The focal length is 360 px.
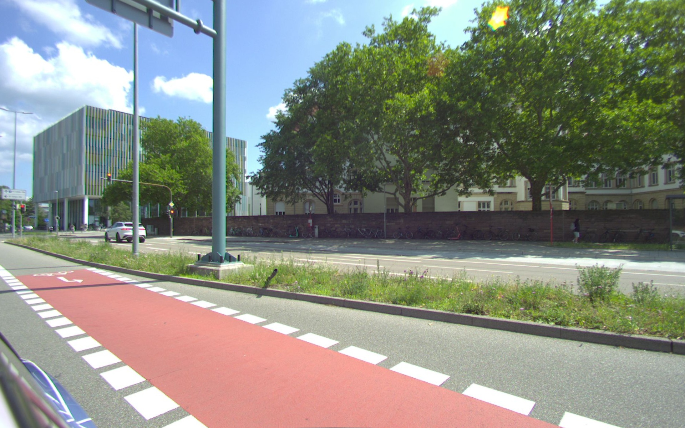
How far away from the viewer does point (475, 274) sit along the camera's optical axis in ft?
33.6

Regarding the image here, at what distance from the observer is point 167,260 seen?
35.7ft

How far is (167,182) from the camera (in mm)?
41287

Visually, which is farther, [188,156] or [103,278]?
[188,156]

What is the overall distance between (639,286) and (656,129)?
17419 mm

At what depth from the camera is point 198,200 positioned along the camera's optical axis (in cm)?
5702

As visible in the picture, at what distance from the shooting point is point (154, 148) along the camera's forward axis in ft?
165

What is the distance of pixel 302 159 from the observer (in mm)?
30230

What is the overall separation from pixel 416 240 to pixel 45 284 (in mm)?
24435

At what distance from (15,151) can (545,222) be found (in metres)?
47.6

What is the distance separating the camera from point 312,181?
36.8 meters

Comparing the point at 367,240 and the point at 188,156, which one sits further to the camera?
the point at 188,156

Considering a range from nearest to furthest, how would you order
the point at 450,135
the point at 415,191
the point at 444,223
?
the point at 450,135, the point at 444,223, the point at 415,191

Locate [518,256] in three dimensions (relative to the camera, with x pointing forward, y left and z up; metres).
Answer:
(16.93, -8.62, -2.05)

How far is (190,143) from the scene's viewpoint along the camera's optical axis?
169 feet

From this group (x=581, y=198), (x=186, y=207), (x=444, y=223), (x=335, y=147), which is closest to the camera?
(x=335, y=147)

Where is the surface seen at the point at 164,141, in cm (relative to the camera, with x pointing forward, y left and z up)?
(4858, 2353, 949)

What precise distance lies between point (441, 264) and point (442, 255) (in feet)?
17.2

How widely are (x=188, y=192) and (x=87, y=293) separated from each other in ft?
141

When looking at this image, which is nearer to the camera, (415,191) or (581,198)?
(415,191)

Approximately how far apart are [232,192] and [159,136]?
39.5 feet

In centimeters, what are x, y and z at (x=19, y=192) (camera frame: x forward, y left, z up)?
(3466, 3097, 190)

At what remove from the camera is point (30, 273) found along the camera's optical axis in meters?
10.4
